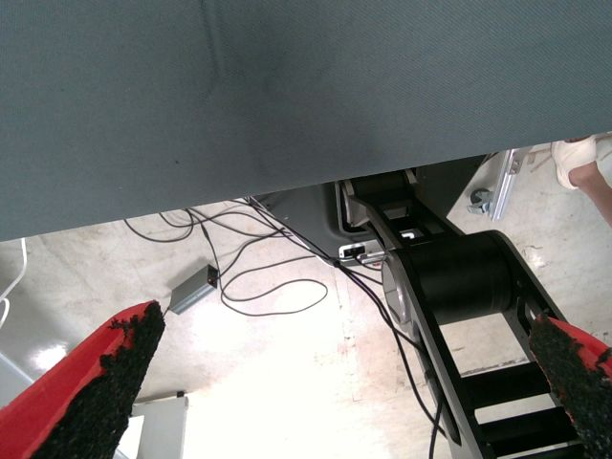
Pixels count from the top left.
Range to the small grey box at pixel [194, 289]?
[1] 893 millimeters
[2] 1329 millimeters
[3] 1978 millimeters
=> 2
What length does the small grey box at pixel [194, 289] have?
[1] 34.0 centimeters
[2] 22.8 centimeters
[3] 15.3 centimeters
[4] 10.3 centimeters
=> 2
